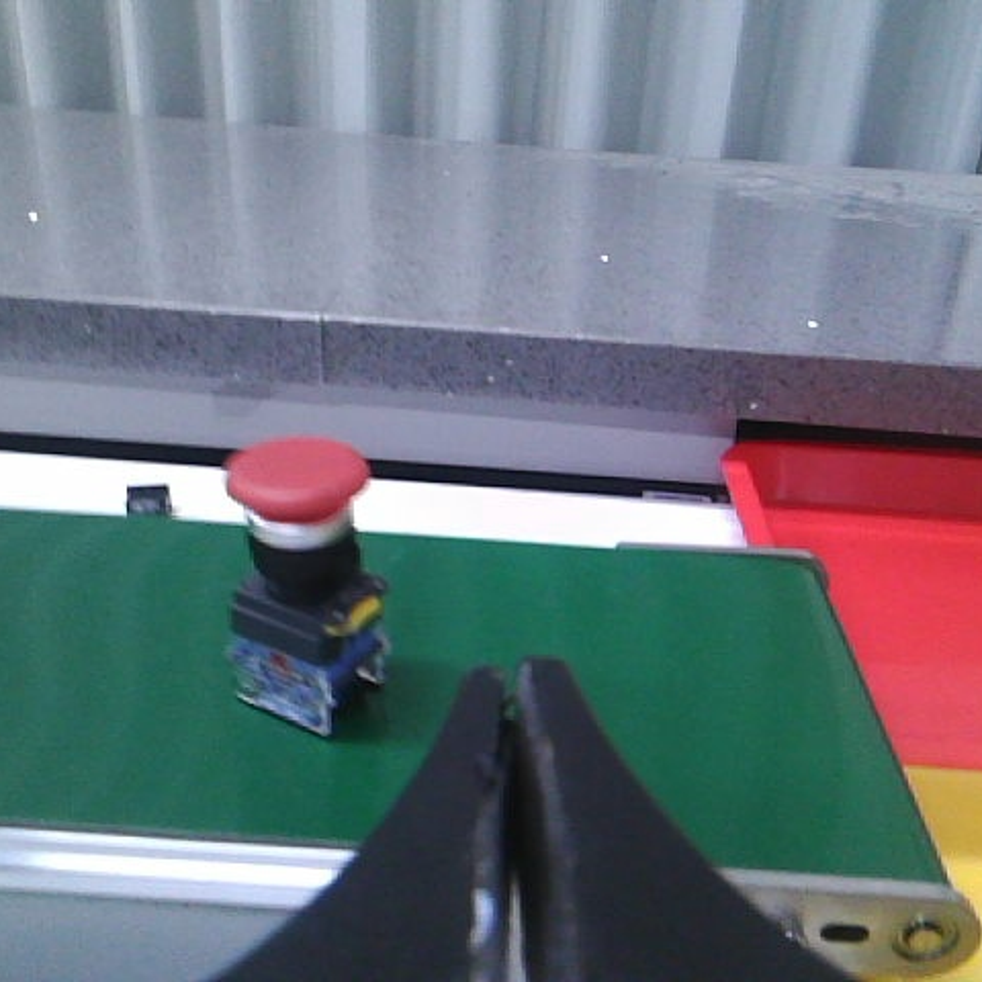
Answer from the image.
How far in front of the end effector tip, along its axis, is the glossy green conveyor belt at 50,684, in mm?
Approx. 156 millimetres.
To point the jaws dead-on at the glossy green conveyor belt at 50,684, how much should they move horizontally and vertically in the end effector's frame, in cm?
Go 13.8 centimetres left and 9.2 centimetres down.
